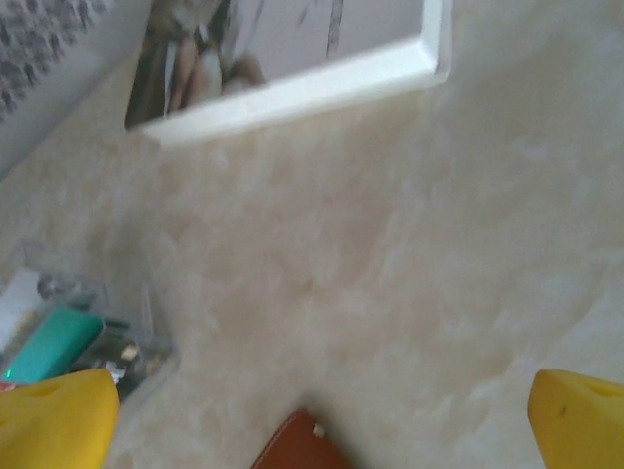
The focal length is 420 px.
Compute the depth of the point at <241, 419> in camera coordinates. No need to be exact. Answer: Around 11 inches.
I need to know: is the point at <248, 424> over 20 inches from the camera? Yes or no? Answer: No.
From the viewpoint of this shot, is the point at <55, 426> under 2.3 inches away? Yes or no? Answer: No.
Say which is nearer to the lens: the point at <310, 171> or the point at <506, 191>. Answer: The closer one is the point at <506, 191>.
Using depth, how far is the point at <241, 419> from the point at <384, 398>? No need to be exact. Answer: Roughly 4 inches.
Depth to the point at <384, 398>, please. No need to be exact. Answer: It's 9 inches away.
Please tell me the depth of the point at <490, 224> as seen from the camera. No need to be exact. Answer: Roughly 8 inches from the viewpoint.
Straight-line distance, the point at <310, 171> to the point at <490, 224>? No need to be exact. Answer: About 5 inches, straight-line.
